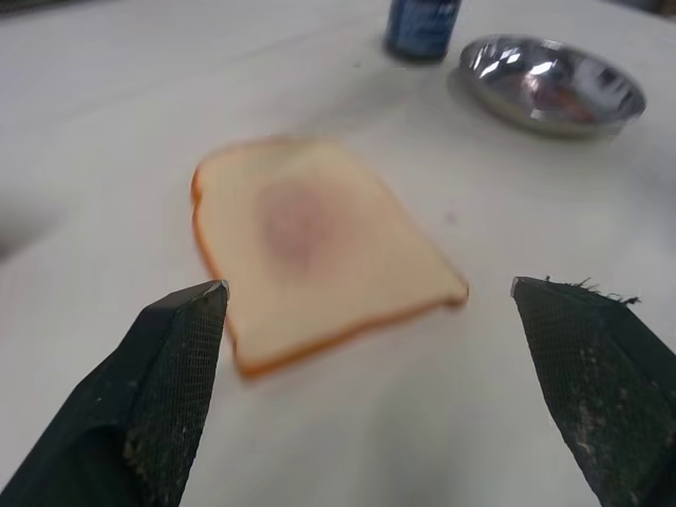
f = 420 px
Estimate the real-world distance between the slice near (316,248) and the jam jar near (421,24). approximately 0.238 meters
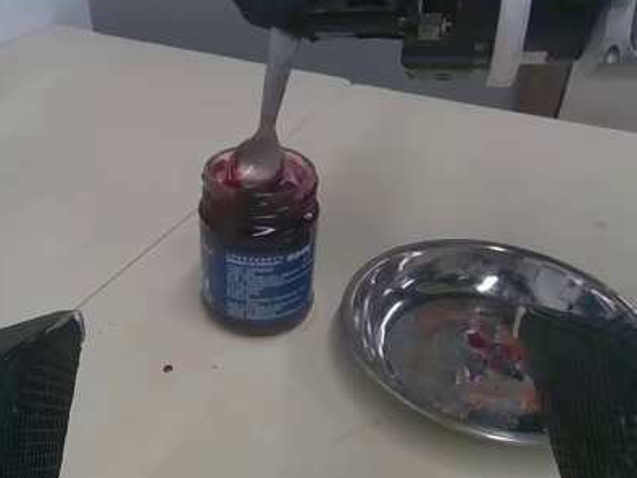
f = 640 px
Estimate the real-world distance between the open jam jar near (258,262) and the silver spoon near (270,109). approximately 0.069 meters
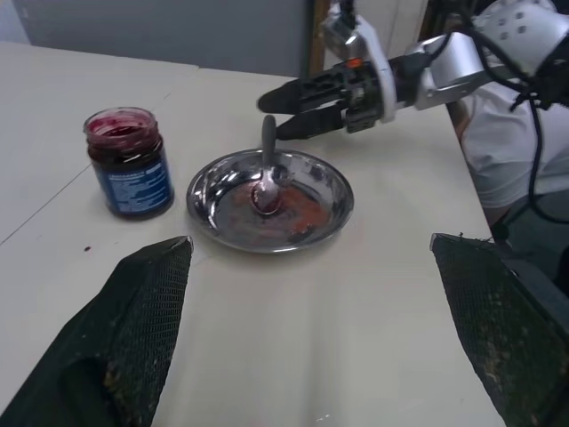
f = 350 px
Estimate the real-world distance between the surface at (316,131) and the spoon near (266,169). approximately 0.069 meters
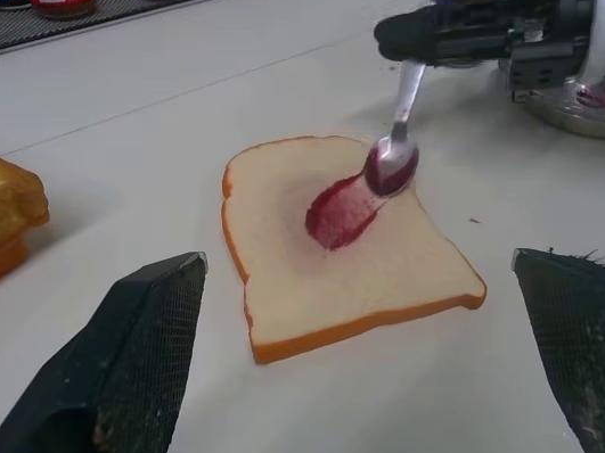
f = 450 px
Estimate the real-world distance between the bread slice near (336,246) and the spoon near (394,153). approximately 0.063 meters
